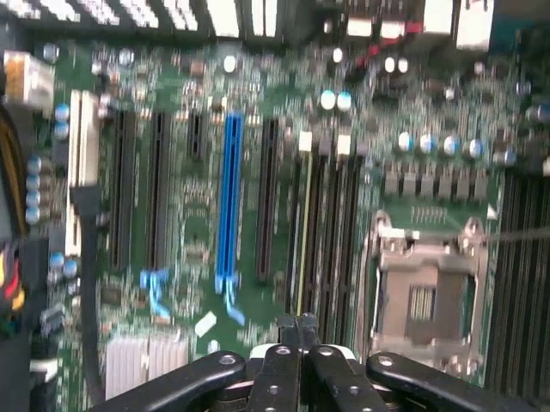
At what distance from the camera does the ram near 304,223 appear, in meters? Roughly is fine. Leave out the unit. 0.20
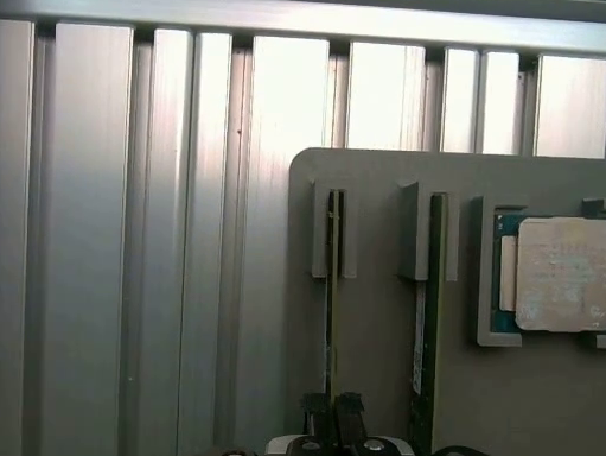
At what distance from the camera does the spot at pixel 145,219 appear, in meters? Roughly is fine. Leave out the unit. 0.19
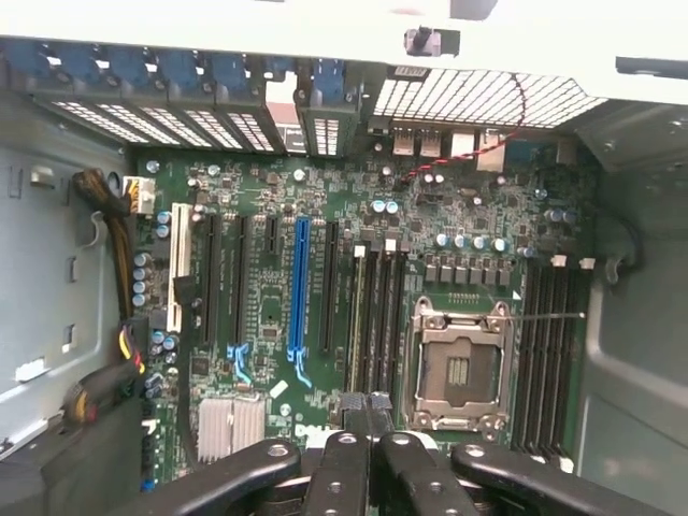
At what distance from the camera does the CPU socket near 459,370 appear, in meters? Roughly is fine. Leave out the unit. 0.30
